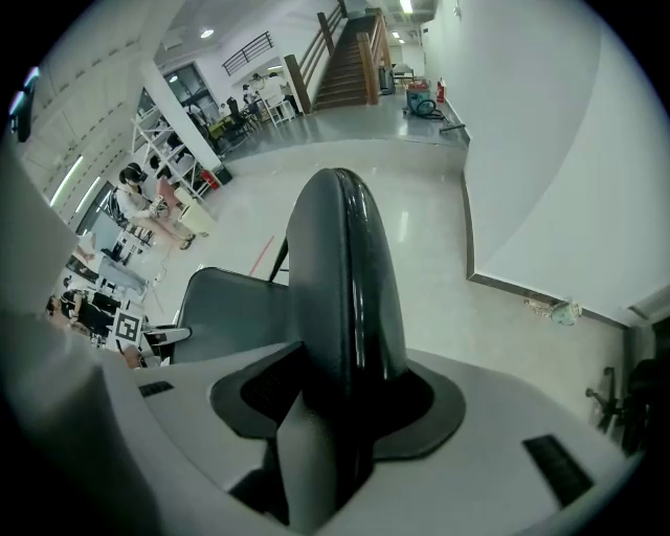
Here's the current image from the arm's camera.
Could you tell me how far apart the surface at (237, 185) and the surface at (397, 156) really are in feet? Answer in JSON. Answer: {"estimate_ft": 7.6}
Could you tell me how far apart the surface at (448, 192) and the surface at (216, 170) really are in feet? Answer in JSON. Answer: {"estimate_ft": 11.2}
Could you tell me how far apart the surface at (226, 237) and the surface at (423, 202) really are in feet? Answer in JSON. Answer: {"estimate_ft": 6.3}
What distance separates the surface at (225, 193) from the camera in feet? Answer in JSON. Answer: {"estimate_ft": 6.9}
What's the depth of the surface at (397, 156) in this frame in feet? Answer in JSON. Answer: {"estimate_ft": 4.2}
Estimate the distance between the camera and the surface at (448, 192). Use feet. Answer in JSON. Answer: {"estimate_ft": 3.6}
